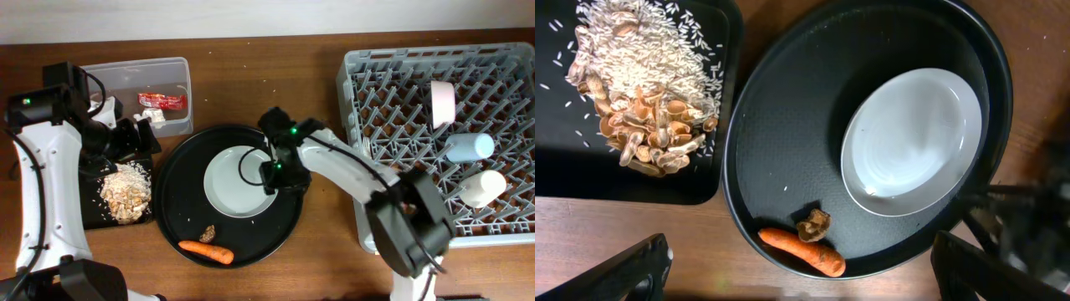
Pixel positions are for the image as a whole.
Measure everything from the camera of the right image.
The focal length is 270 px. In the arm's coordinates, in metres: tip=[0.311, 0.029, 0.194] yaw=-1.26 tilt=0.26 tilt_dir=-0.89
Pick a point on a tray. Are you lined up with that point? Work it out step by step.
Tray: at (577, 171)
Going straight down, the gripper lands at: (756, 116)
Error right in the image ~ -0.168 m
Error up in the image ~ -0.043 m
Image right, in the arm's axes = (cos(yaw), sin(yaw)) = (cos(-1.26), sin(-1.26)) = (0.306, -0.952)
Image up, in the arm's axes = (-sin(yaw), cos(yaw)) = (0.952, 0.306)
Move = error right * image right + error up * image up = -0.168 * (0.306, -0.952) + (-0.043) * (0.952, 0.306) = (-0.092, 0.147) m
Target = tip + move = (0.311, 0.029) + (-0.092, 0.147) = (0.219, 0.176) m
Distance to move = sqrt((-0.092)**2 + 0.147**2) = 0.173 m
Lined up (within 0.02 m)? 0.173 >= 0.02, so no
